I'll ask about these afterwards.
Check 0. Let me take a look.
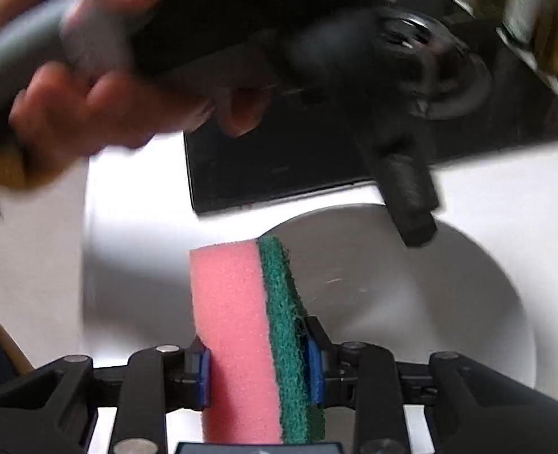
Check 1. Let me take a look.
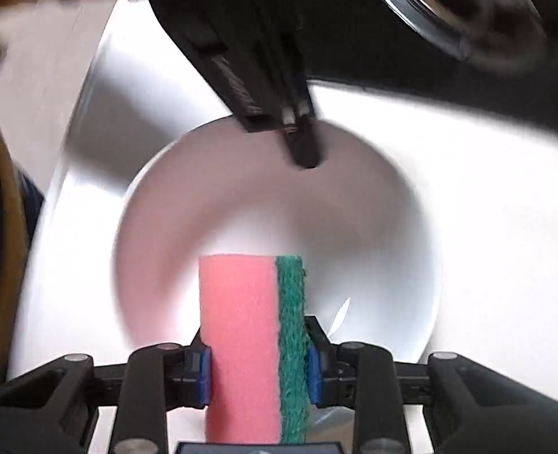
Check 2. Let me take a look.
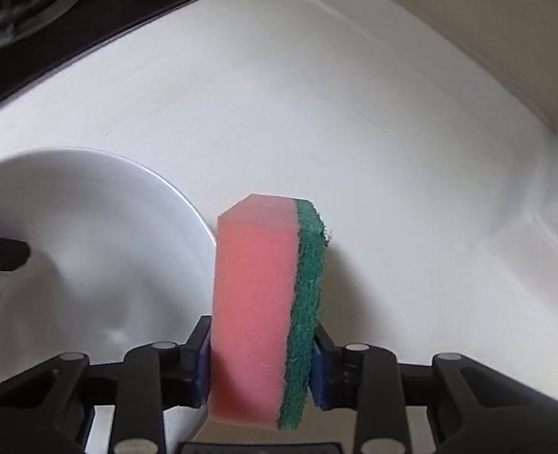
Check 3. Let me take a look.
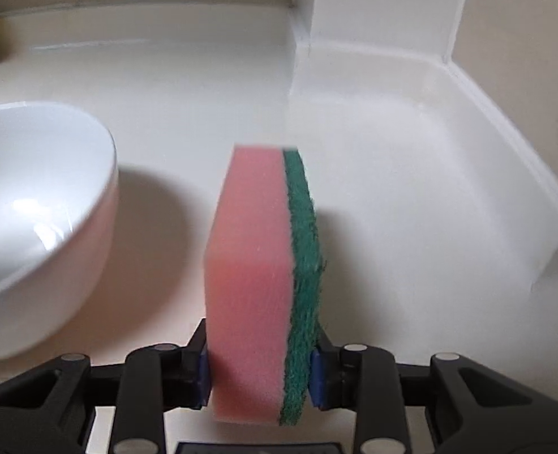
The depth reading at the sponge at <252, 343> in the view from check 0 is 112 millimetres.
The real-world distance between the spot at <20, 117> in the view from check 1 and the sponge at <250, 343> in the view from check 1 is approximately 1281 millimetres.
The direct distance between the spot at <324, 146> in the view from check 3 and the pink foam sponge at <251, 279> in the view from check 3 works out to 245 millimetres.
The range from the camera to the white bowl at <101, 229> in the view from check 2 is 209 millimetres.
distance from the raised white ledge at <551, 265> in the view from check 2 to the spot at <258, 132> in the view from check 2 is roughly 269 millimetres
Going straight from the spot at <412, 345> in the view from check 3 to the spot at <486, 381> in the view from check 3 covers 134 millimetres.
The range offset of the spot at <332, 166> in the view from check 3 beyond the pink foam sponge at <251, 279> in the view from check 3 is 208 millimetres.
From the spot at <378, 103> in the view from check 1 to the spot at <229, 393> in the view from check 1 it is 241 millimetres.
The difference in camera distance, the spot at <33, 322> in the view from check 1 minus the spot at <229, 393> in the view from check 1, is 113 millimetres.
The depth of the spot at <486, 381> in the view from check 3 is 75 millimetres.
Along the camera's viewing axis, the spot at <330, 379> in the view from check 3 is 97 millimetres out.
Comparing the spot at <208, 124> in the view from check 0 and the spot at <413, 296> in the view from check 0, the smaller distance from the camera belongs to the spot at <413, 296> in the view from check 0.
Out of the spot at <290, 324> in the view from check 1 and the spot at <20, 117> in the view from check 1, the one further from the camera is the spot at <20, 117> in the view from check 1.
